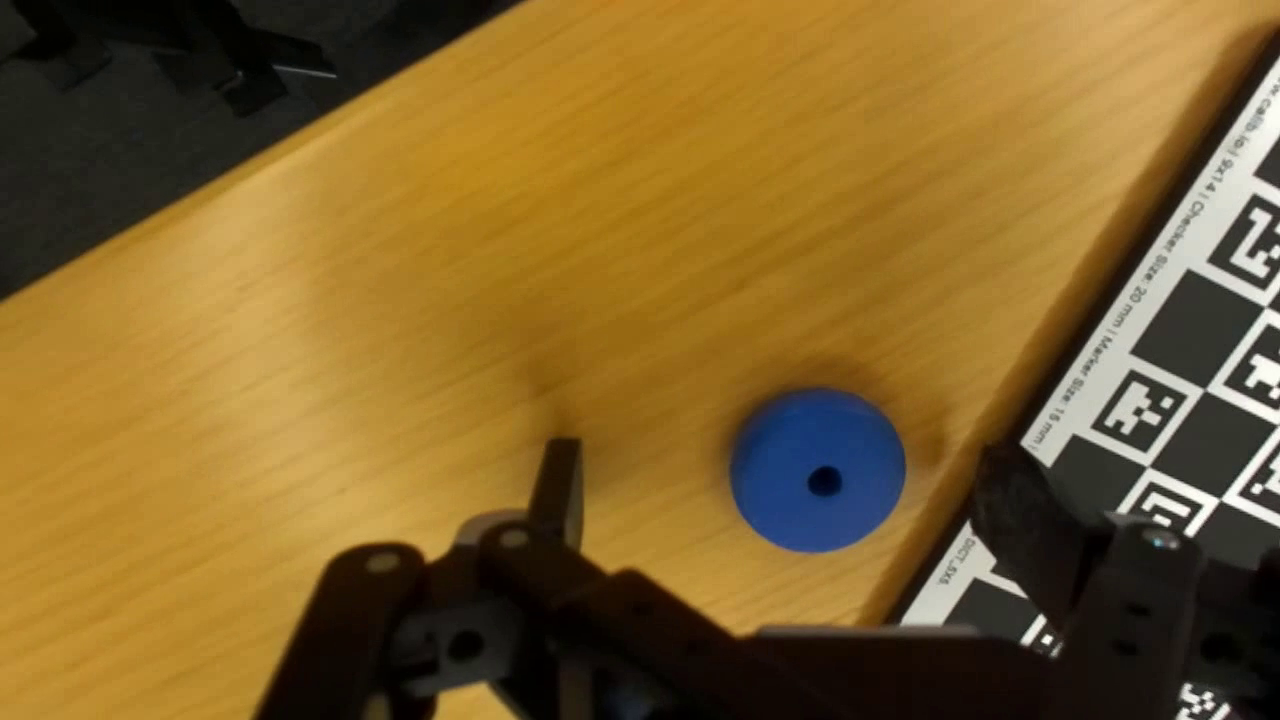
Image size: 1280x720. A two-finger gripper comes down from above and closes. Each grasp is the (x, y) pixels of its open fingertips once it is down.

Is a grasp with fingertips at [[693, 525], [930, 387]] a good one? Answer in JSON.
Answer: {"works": true}

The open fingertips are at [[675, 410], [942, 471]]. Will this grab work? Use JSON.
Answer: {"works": true}

